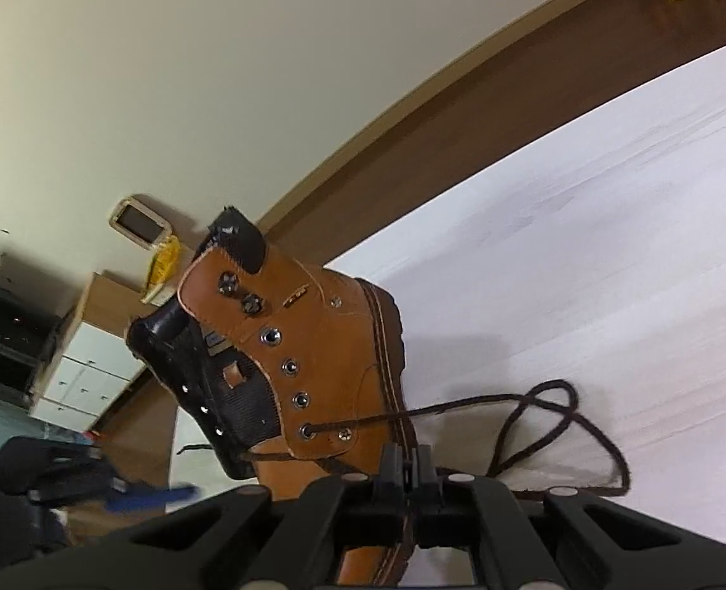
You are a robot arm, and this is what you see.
Operator: What is the distance between the camera and pixel column 627, row 363? Say it as you would aloud.
Robot: twenty centimetres
Operator: How far back from the lens is pixel column 378, row 2? Say it as you would aloud.
Robot: one hundred thirty-three centimetres
Operator: Please report the distance between the lens and pixel column 710, row 343. Say it as you would aloud.
Robot: seventeen centimetres
Operator: What distance is the white table at column 655, row 233 from the camera at? Say it as you would aloud.
Robot: twenty-two centimetres
Operator: How far is pixel column 9, row 252 beyond pixel column 432, row 148 as seen from the camera? Say it as you would aloud.
Robot: thirty-eight centimetres
